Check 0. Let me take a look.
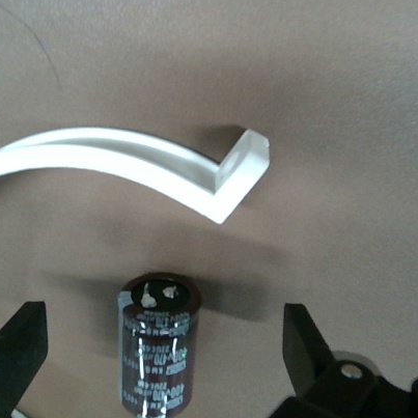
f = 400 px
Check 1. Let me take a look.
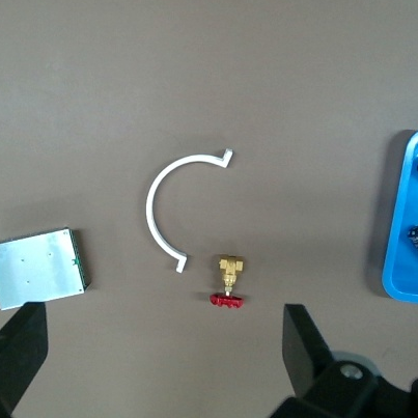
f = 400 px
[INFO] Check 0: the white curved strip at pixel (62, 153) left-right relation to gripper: Left.
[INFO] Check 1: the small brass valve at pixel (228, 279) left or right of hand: Right.
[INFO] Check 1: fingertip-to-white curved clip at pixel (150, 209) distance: 43.6cm.
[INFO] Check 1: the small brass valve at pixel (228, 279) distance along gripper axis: 42.4cm.
